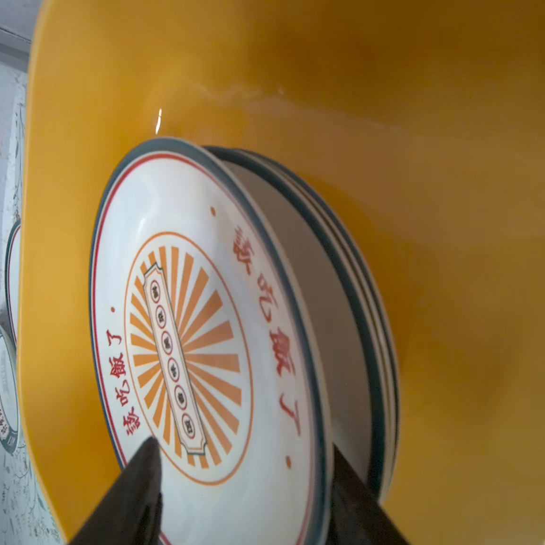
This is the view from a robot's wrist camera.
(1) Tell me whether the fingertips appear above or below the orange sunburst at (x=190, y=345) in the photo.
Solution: below
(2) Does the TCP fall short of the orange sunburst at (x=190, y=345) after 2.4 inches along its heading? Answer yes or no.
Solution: no
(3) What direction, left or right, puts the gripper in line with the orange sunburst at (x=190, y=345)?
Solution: left
